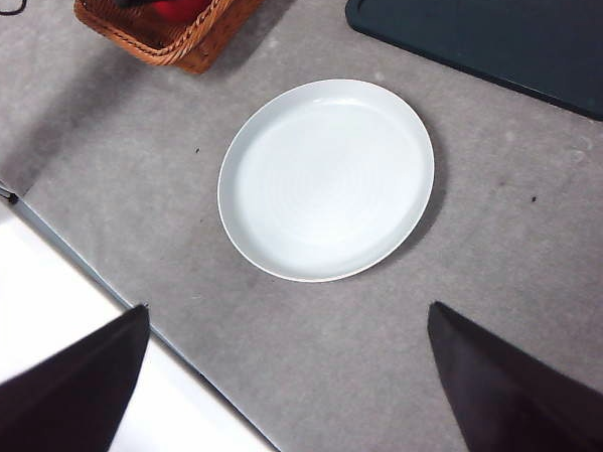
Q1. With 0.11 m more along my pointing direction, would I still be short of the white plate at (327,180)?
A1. yes

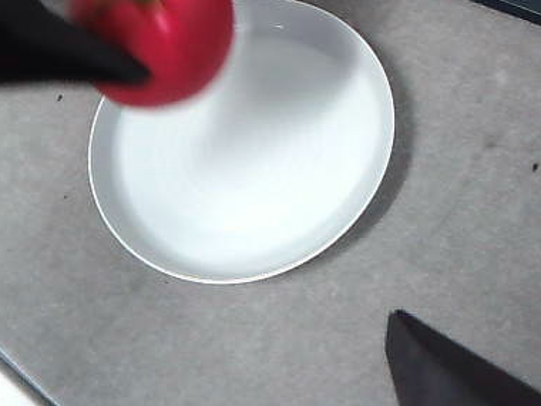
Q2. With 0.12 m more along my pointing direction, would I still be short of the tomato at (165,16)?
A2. yes

